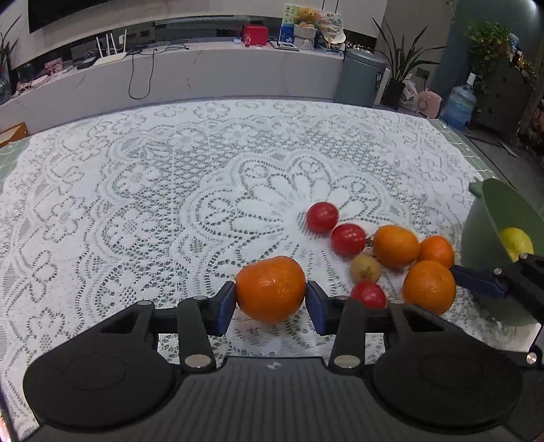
Please tell me the depth of the lone orange @ (271, 288) as seen from the camera. Answer in mm.
133 millimetres.
is the camera less than 2000 millimetres away from the grey bin @ (362, 80)
(yes/no)
Yes.
Straight-line distance, the green bowl @ (490, 238) to the grey bin @ (362, 80)? Answer in mm.
1380 millimetres.
Who's farther from the camera here, the green bowl @ (490, 238) or the low counter @ (204, 75)?
The low counter.
the depth at the surface at (437, 103)? Answer in mm.
1591 millimetres.
Does the surface at (79, 285) appear deeper in the image than the surface at (162, 39)? (yes/no)
No.
Tell me whether the surface at (189, 217) is closer to the camera than the surface at (392, 173). (yes/no)
Yes.
